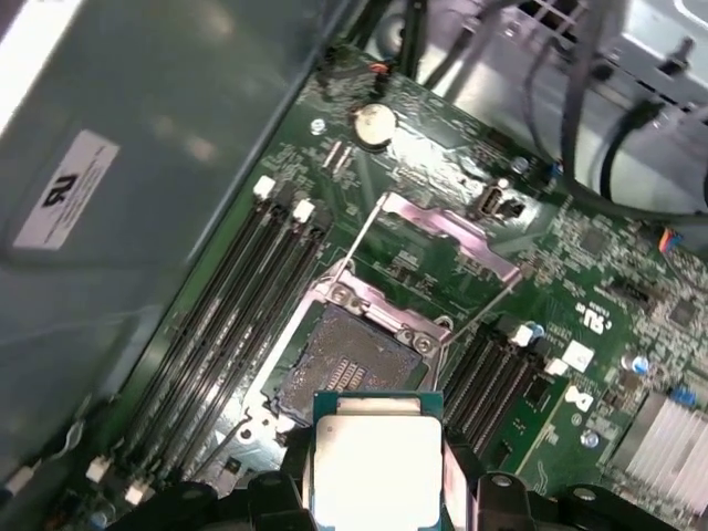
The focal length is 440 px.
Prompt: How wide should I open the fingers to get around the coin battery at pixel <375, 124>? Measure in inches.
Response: 0.8 in.

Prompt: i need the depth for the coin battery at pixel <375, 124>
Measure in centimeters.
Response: 20.9 cm.

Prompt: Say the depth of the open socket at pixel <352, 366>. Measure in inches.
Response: 8.3 in.

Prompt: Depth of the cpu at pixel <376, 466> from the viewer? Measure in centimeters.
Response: 14.8 cm.

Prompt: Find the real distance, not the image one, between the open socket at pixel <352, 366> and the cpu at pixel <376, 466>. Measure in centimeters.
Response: 6.7 cm.

